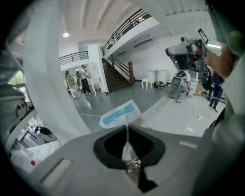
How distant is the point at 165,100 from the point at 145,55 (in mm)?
3146

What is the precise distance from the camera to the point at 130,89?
8.873ft

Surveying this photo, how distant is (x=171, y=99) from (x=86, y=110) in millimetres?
3013

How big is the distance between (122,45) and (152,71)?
2.375m

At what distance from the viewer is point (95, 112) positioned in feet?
4.449

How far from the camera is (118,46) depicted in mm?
2933

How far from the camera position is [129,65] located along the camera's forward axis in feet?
9.681

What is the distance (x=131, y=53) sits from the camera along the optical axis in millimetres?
3928

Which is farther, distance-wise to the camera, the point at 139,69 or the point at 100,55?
the point at 139,69

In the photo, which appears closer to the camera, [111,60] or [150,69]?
[150,69]

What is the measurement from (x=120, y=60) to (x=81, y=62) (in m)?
3.735

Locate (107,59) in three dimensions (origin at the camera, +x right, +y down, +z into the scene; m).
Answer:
(-1.515, -3.546, 4.697)

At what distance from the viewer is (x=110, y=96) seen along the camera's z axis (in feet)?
7.302

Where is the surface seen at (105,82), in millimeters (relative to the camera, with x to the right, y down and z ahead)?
(-812, -602, 2315)

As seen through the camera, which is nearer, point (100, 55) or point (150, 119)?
point (150, 119)

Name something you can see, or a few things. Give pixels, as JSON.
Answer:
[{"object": "blue band", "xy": [119, 115]}]

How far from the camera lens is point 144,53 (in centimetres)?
314.7

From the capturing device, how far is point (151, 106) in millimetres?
1319
